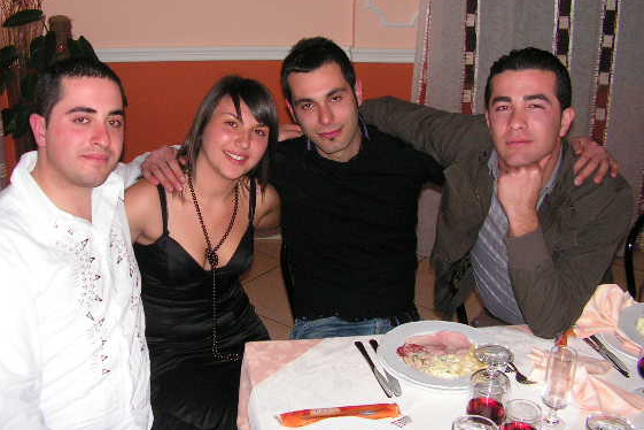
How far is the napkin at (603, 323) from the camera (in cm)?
158.5
